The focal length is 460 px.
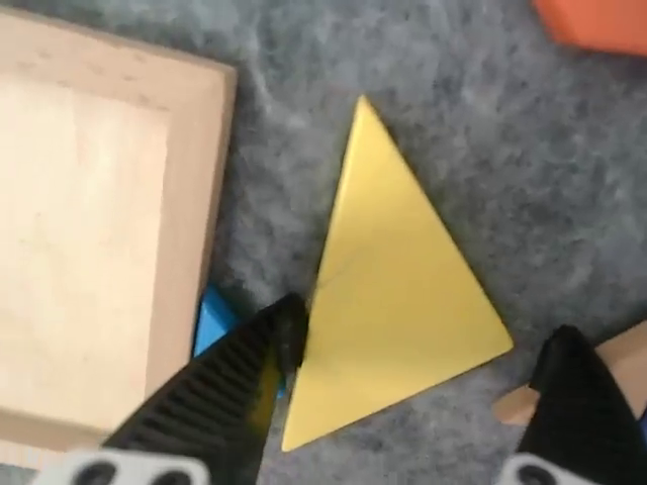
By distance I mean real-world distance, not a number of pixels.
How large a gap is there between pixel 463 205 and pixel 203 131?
58 millimetres

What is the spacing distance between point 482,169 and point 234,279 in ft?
0.213

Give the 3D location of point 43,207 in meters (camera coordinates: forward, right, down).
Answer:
(0.105, -0.063, -0.007)

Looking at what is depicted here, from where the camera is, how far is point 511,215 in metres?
0.104

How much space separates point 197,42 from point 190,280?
1.97 inches

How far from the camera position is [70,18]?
89 millimetres

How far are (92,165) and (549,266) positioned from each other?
107mm

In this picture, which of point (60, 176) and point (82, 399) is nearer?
point (60, 176)

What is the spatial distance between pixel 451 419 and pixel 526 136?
87 millimetres

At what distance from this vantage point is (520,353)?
0.123 m

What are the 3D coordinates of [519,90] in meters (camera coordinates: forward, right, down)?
(0.090, 0.039, -0.029)

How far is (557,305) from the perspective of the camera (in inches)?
4.55

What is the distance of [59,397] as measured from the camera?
13.4cm

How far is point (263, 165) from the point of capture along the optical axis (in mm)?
102

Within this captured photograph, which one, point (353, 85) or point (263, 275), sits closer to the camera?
point (353, 85)

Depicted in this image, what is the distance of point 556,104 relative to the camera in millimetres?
91

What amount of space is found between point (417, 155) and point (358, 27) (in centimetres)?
2.8

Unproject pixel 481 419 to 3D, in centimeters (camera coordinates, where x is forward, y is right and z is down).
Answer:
(13.7, 4.8, 5.4)

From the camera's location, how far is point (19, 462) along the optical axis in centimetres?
13.5

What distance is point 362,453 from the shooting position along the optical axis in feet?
0.483

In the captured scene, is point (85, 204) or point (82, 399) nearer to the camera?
point (85, 204)
